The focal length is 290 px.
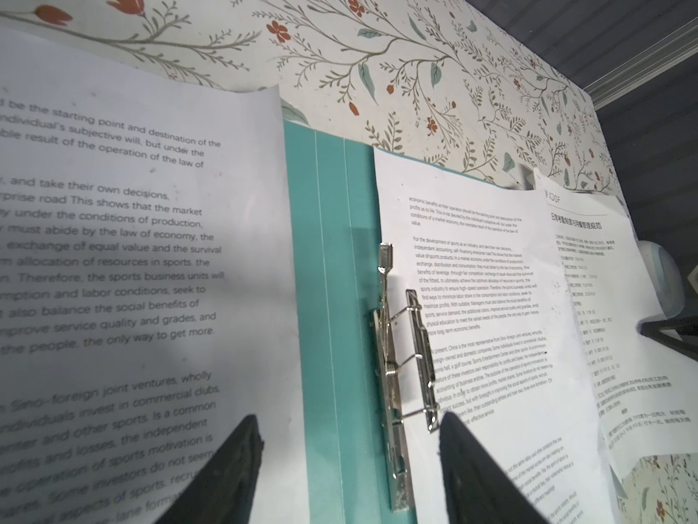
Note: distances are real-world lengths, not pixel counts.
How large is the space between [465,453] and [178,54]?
0.658 ft

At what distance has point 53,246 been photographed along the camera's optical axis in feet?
0.349

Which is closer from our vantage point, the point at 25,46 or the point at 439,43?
the point at 25,46

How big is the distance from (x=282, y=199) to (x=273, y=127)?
37 mm

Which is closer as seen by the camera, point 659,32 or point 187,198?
point 187,198

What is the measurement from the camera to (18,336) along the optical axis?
0.096 metres

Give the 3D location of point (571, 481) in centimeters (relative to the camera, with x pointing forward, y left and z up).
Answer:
(23.3, -17.6, -16.3)

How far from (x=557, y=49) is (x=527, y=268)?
46.5 centimetres

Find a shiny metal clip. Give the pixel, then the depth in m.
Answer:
(399,453), 0.156 m

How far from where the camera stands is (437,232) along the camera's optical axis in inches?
8.61

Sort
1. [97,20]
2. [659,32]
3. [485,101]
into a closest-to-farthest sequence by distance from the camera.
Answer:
[97,20]
[485,101]
[659,32]

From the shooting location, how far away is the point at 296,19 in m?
0.200

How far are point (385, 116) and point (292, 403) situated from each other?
7.73 inches

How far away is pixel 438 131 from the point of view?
26.0cm

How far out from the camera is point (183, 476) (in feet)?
0.362

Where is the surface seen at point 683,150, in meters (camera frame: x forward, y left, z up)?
(0.521, -0.594, 0.185)

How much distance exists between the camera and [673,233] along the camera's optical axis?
0.531 meters

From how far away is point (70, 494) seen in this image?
0.094m
